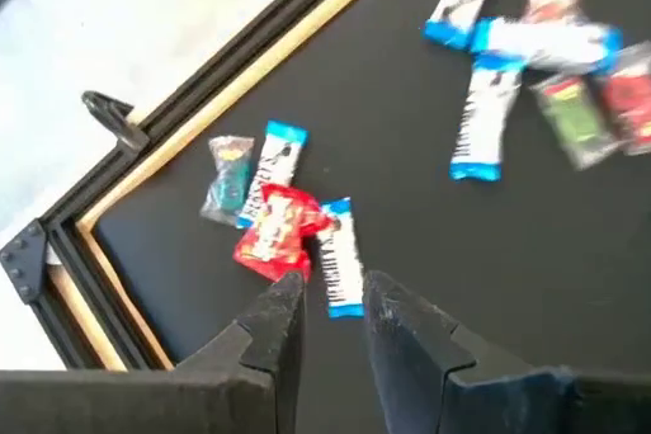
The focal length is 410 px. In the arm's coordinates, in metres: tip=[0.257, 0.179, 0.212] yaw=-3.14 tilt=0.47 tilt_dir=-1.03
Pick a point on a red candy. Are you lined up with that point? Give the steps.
Red candy: pixel (277, 230)
Where the gripper would land: (386, 258)
Error right in the image ≈ -0.082 m
Error up in the image ≈ 0.023 m
Image right, in the arm's axes = (cos(yaw), sin(yaw)) = (cos(-3.14), sin(-3.14)) = (-1.000, -0.002)
Image up, in the arm's axes = (-sin(yaw), cos(yaw)) = (0.002, -1.000)
Move = error right × image right + error up × image up = -0.082 × (-1.000, -0.002) + 0.023 × (0.002, -1.000) = (0.082, -0.023) m
Target = tip + move = (0.257, 0.179) + (0.082, -0.023) = (0.339, 0.156) m
Distance to move = √(0.082² + (-0.023)²) = 0.085 m
Lined up (within 0.02 m)? 0.085 ≥ 0.02, so no
